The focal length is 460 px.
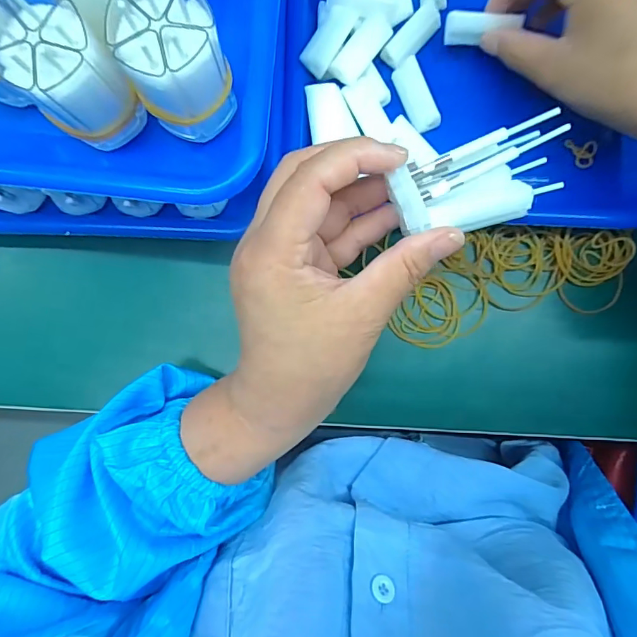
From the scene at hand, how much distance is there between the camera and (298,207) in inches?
7.06

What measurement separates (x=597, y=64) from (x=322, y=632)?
30.7cm

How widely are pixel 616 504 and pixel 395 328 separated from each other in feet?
0.58

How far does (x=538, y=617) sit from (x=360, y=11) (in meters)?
0.34

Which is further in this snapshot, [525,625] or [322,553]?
[322,553]

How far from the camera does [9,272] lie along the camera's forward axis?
0.33 m

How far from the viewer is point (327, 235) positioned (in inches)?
8.96

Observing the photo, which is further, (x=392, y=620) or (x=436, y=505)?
(x=436, y=505)

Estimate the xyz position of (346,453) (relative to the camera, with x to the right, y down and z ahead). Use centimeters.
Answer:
(1.9, 9.1, 30.5)

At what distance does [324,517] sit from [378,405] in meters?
0.09

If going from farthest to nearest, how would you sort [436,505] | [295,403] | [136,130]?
[436,505]
[136,130]
[295,403]

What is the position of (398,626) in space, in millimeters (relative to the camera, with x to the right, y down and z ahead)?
(37, 143, 211)

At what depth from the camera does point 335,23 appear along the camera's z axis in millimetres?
288

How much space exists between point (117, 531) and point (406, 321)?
20.3 cm

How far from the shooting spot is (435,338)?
30.6 cm

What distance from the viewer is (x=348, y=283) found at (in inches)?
7.59

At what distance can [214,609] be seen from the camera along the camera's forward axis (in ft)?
0.67

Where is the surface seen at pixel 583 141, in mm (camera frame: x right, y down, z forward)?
(180, -121, 305)

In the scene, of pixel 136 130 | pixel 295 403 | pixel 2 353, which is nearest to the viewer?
pixel 295 403

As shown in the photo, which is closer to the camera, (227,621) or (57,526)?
(227,621)

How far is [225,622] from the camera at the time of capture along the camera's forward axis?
0.20 metres

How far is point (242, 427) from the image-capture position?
21.7 cm

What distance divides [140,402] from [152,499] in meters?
0.06
